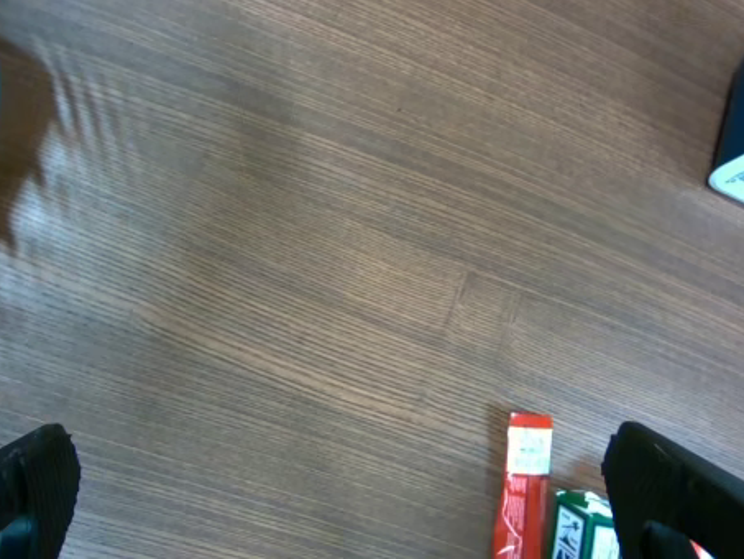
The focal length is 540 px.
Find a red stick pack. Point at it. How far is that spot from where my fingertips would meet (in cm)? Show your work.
Where the fingertips would meet: pixel (339, 453), depth ≈ 9.5 cm
Red stick pack: pixel (524, 498), depth ≈ 29.9 cm
Ahead = object depth − fingertip depth = 29.9 − 9.5 = 20.4 cm
Right of the fingertips ≈ 10.2 cm
Down from the fingertips ≈ 9.9 cm
Straight-line distance = √(ahead² + right² + down²) = √(20.4² + 10.2² + 9.9²) = 24.9 cm
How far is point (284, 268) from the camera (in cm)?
29.9
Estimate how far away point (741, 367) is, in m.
0.344
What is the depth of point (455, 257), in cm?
31.8
